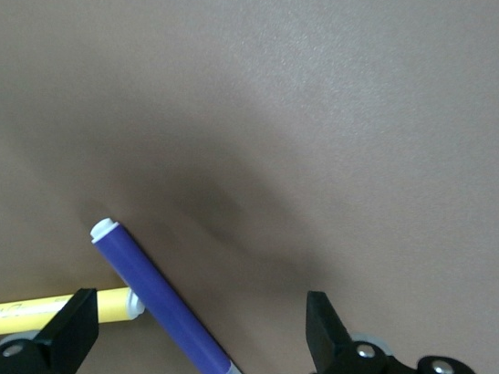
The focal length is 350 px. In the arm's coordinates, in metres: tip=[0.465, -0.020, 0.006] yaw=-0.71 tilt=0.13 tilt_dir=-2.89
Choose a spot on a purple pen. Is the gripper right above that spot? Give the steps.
Purple pen: pixel (114, 241)
Where the gripper would land: (207, 281)
Offset right in the picture ≈ -0.043 m
Offset up in the picture ≈ 0.025 m
Picture right, in the arm's axes = (cos(yaw), sin(yaw)) = (cos(-0.71), sin(-0.71)) = (0.758, -0.652)
Picture up, in the arm's axes = (-sin(yaw), cos(yaw)) = (0.652, 0.758)
Move = offset right × picture right + offset up × picture up = -0.043 × (0.758, -0.652) + 0.025 × (0.652, 0.758) = (-0.016, 0.047) m
New position = tip + move = (0.465, -0.020) + (-0.016, 0.047) = (0.449, 0.027) m
Distance to move = √((-0.016)² + 0.047²) = 0.050 m
Lined up (within 0.02 m)? 0.050 ≥ 0.02, so no
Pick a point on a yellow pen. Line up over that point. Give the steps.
Yellow pen: pixel (119, 305)
Where the gripper would land: (207, 281)
Offset right in the picture ≈ -0.044 m
Offset up in the picture ≈ -0.009 m
Picture right, in the arm's axes = (cos(yaw), sin(yaw)) = (cos(-0.71), sin(-0.71)) = (0.758, -0.652)
Picture up, in the arm's axes = (-sin(yaw), cos(yaw)) = (0.652, 0.758)
Move = offset right × picture right + offset up × picture up = -0.044 × (0.758, -0.652) + (-0.009) × (0.652, 0.758) = (-0.039, 0.022) m
New position = tip + move = (0.465, -0.020) + (-0.039, 0.022) = (0.426, 0.002) m
Distance to move = √((-0.039)² + 0.022²) = 0.045 m
Lined up before moving (within 0.02 m)? 0.045 ≥ 0.02, so no
